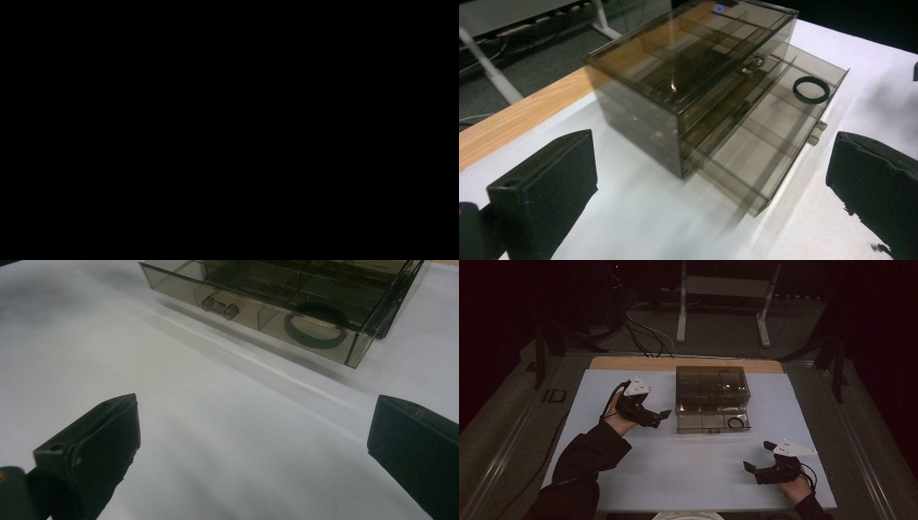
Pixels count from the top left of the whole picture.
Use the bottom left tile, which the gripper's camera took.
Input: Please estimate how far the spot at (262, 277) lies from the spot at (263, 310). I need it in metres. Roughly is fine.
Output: 0.10 metres
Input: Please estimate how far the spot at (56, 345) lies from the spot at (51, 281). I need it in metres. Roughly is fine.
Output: 0.19 metres
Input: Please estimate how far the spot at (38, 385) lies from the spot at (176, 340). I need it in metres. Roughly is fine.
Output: 0.13 metres
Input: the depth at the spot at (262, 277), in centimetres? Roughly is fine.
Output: 25 centimetres
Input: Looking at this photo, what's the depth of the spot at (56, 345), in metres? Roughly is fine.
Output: 0.25 metres
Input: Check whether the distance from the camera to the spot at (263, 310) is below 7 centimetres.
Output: Nope
